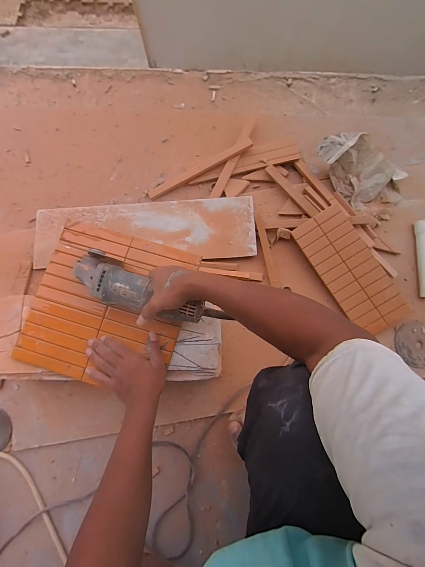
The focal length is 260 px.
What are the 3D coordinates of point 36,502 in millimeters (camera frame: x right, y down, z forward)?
(-371, 461, 557)

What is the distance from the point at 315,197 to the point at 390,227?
8.04 inches

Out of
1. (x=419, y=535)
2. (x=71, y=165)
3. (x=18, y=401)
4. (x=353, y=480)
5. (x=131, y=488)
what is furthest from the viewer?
(x=71, y=165)

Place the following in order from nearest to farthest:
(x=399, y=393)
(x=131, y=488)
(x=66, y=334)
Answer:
(x=399, y=393)
(x=131, y=488)
(x=66, y=334)

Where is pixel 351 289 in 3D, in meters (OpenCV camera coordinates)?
(0.317, 0.014, 0.601)

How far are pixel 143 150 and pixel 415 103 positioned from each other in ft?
2.609

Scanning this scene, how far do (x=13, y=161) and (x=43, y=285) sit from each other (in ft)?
1.409

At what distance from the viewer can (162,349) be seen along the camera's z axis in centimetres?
50.3

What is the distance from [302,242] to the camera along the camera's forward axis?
2.013ft

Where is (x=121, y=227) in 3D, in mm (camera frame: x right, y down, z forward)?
(-222, -136, 646)

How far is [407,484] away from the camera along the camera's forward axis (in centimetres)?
14.8

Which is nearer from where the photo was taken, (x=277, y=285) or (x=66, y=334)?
(x=66, y=334)

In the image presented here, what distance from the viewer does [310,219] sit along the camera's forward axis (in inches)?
24.34

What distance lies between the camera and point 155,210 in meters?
0.657

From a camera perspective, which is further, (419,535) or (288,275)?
(288,275)

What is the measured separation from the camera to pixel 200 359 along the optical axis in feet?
1.675

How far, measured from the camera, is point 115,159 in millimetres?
715

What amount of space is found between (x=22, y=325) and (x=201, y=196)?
49.8cm

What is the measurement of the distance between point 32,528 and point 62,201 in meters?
0.751

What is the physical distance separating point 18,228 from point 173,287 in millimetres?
545

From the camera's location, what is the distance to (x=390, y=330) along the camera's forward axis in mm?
597

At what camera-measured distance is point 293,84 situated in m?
0.785

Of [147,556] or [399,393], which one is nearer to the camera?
[399,393]
